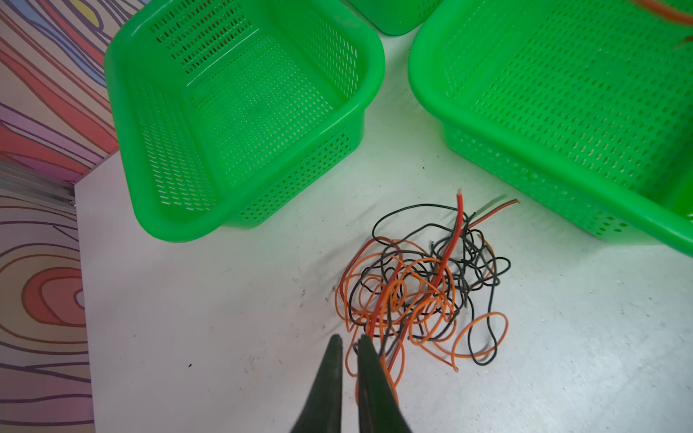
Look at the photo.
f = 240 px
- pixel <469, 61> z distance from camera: 0.25 m
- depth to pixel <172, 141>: 0.31 m
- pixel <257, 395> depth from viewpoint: 0.24 m
